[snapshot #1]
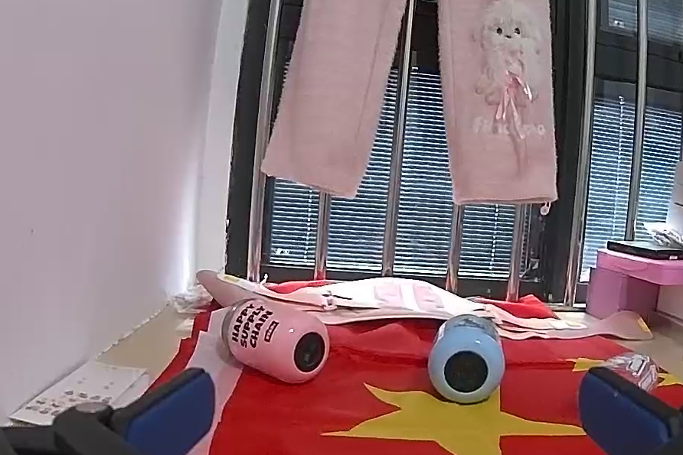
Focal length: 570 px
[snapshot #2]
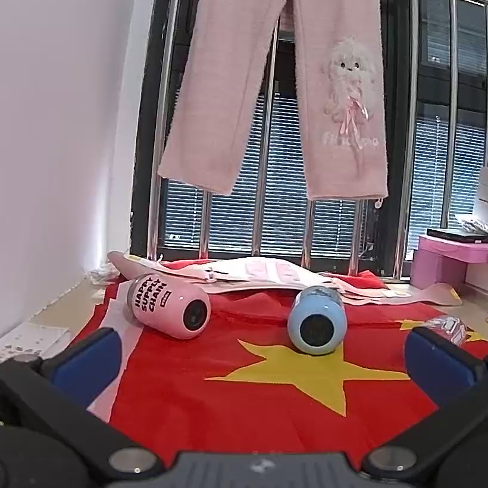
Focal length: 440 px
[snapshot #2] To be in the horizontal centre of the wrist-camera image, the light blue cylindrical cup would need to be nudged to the left.
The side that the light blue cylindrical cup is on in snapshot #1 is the right.
